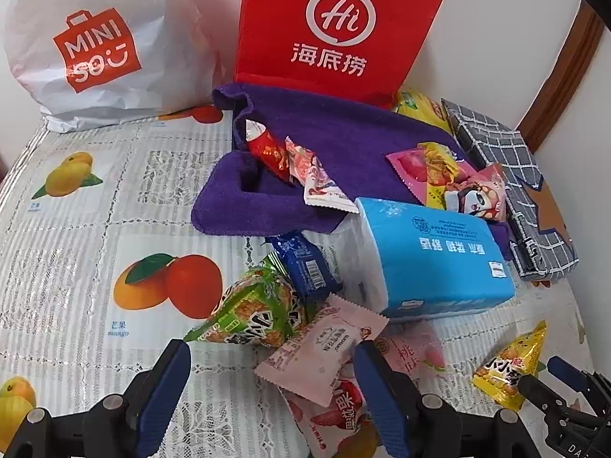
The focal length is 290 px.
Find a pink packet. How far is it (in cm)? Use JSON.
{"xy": [318, 347], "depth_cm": 16.3}
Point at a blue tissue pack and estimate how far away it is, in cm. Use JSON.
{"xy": [431, 256], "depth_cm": 18.2}
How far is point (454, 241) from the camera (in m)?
0.194
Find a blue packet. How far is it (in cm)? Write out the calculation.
Position in the image: (303, 264)
Edge pixels: (286, 233), (324, 299)
Apparent span = √((324 − 286)² + (299 − 233)²) = 76 px
Physical span ≈ 5.6 cm
Distance from the camera = focal length × physical span / apparent span = 290 × 5.6 / 76 = 21.4 cm
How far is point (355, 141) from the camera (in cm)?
33.2
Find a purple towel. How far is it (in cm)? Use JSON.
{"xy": [347, 142], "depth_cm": 32.8}
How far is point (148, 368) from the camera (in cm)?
16.9
